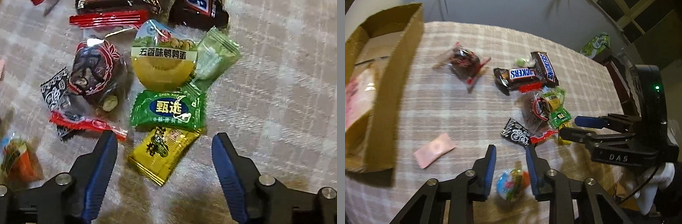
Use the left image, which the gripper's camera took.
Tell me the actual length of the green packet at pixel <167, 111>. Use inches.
Around 1.8 in
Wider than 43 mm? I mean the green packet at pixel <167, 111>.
No
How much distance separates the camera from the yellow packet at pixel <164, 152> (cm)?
Around 13.5 cm
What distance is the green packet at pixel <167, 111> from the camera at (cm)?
Around 13.8 cm
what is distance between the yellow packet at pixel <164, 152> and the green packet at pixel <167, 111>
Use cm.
Around 2.6 cm
